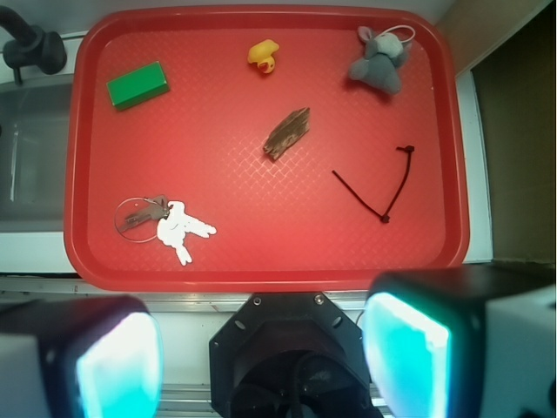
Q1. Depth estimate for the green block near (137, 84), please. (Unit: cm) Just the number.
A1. 29.0

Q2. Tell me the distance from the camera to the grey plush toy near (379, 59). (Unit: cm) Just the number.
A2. 27.1

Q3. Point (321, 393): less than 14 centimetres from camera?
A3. no

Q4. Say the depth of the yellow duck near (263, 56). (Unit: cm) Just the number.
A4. 29.0

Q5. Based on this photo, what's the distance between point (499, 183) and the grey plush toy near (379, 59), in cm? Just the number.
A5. 18.9

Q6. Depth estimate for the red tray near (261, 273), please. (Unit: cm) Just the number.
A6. 28.6

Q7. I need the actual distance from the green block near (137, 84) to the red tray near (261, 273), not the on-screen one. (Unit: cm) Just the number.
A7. 23.2

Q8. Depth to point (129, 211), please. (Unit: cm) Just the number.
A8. 28.9

